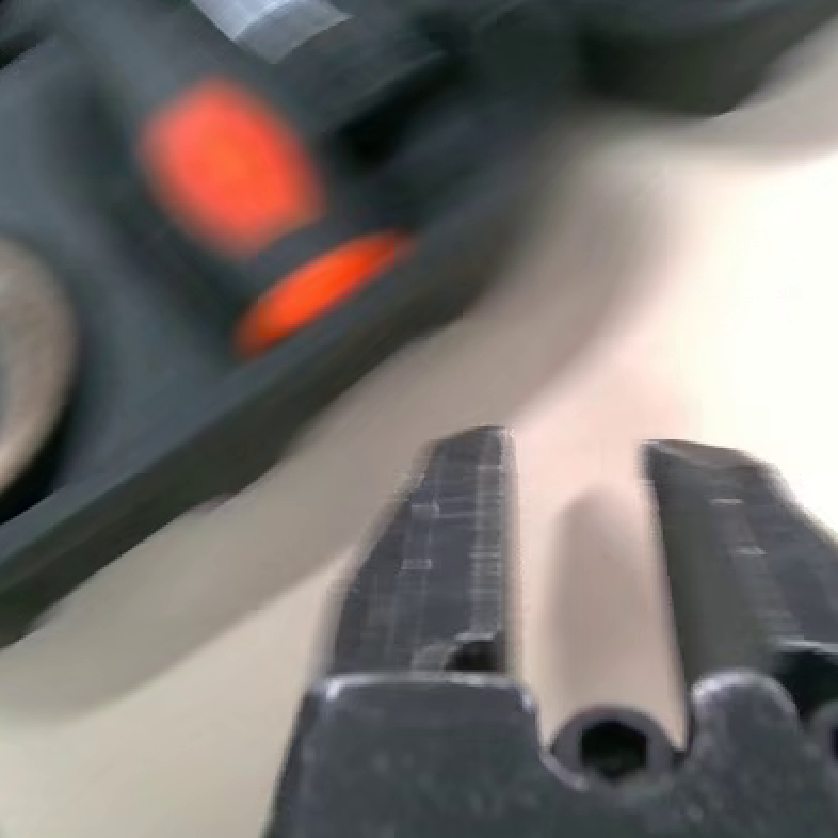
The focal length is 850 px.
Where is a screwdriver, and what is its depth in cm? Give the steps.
Location: (263, 195)
Opposite edges: (141, 174), (271, 81)
Apparent size = √((271 − 141)² + (174 − 81)²) = 160 px
Real size ≈ 2.5 cm
Depth = focal length × real size / apparent size = 850 × 2.5 / 160 = 13.3 cm
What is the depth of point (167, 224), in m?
0.13
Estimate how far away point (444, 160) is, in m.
0.13
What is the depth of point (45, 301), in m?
0.12
